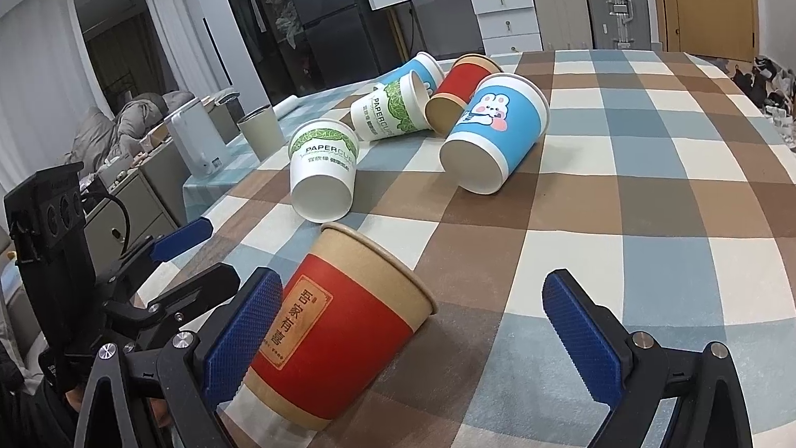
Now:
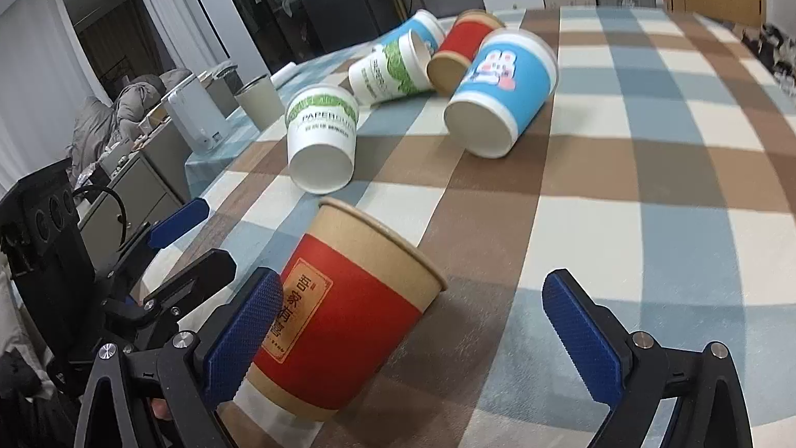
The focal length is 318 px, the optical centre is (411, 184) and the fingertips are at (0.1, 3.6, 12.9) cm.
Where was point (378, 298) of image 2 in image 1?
[375, 314]
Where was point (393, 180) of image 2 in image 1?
[389, 214]
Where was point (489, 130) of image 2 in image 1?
[481, 169]
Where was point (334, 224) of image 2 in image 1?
[335, 245]
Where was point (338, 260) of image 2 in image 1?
[338, 278]
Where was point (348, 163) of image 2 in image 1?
[348, 195]
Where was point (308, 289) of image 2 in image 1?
[309, 302]
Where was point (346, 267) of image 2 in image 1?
[345, 284]
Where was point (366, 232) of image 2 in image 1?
[365, 253]
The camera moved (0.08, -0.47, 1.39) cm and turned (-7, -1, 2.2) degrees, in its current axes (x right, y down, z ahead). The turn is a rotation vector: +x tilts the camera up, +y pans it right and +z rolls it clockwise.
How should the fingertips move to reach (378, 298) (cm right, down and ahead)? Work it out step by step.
In image 1: (375, 314)
Lens distortion: too large to triangulate
Estimated depth ≈ 11.6 cm
Right of the camera ≈ -1.2 cm
Down from the camera ≈ 4.4 cm
From the fingertips = (right, down, depth) − fingertips = (-1.2, 4.4, 11.6) − (0.1, 3.6, 12.9) = (-1.3, 0.8, -1.3) cm
Between the fingers? yes
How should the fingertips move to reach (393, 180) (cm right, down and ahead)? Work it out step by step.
In image 1: (389, 214)
Lens distortion: small
With the camera's turn undone = (389, 214) rotated by (7, 1, -2.2) degrees = (395, 176)
Shift in y = 176 − 180 = -4 px, too small to triangulate
Estimated depth ≈ 25.5 cm
Right of the camera = (x − centre x) × depth / focal length = (393 − 411) × 25.5 / 318 = -1.4 cm
Down from the camera = (y − centre y) × depth / focal length = (180 − 184) × 25.5 / 318 = -0.3 cm
From the fingertips = (right, down, depth) − fingertips = (-1.4, -0.3, 25.5) − (0.1, 3.6, 12.9) = (-1.5, -3.9, 12.6) cm
Between the fingers? no
